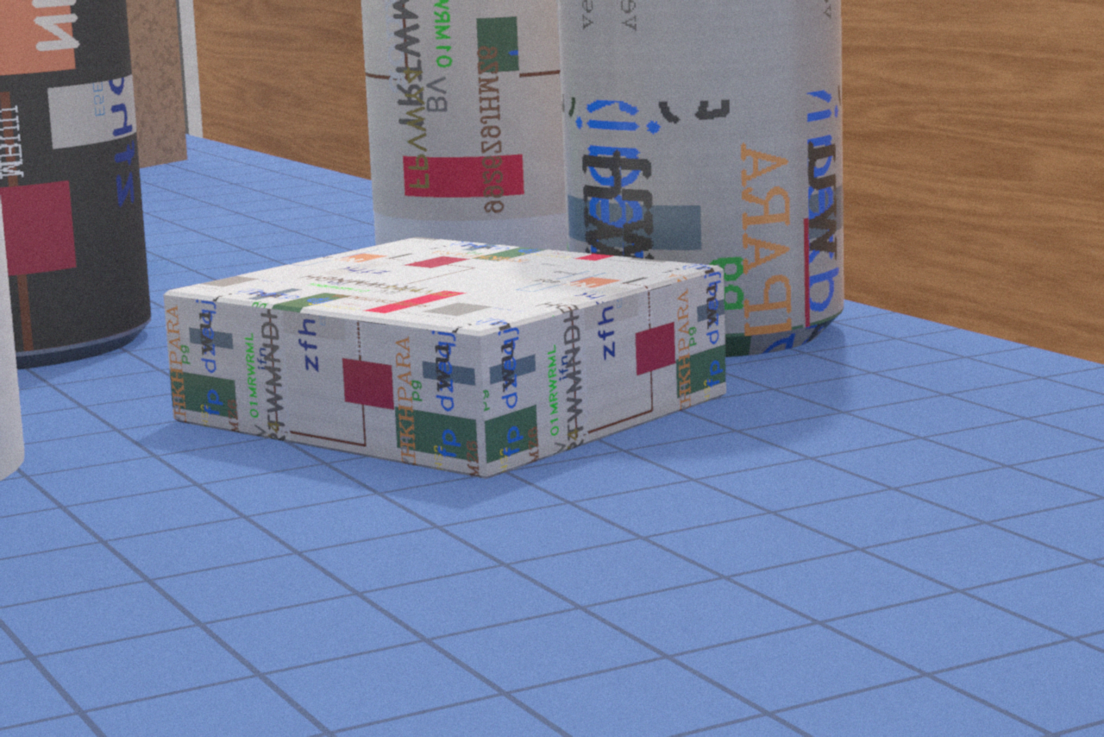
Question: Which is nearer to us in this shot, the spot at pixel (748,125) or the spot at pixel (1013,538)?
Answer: Measured from the camera, the closer of the spot at pixel (748,125) and the spot at pixel (1013,538) is the spot at pixel (1013,538).

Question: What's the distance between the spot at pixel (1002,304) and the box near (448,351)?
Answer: The Euclidean distance from the spot at pixel (1002,304) to the box near (448,351) measures 56.0 centimeters.

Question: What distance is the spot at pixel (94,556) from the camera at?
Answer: Measured from the camera, the spot at pixel (94,556) is 36.4 centimeters away.

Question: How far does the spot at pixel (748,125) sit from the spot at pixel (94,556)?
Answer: Going straight from the spot at pixel (94,556) to the spot at pixel (748,125) covers 18.6 centimeters.

